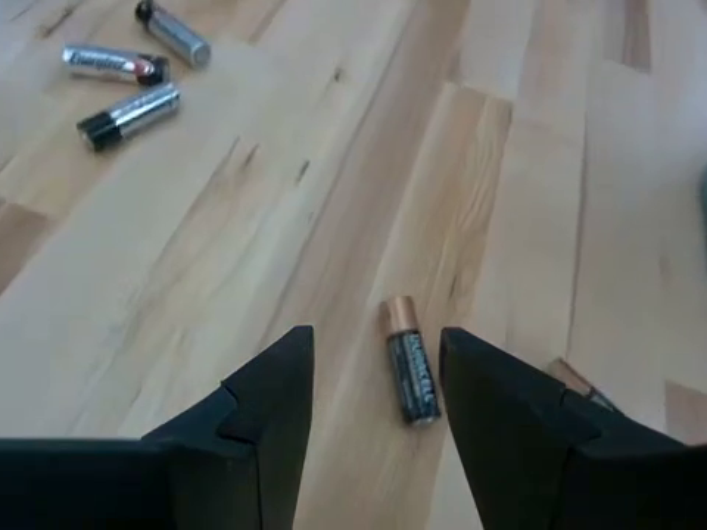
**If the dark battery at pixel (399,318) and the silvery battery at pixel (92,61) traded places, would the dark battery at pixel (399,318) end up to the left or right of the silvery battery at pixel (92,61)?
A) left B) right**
A)

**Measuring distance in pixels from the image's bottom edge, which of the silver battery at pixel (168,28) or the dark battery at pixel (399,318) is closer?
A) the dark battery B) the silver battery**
A)

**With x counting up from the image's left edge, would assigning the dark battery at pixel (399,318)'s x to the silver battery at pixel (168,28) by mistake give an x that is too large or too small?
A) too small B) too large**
B)

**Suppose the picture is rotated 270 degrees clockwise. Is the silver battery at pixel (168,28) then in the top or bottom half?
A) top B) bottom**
B)

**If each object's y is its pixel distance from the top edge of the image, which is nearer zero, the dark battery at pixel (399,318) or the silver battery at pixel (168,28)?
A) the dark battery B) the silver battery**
B)

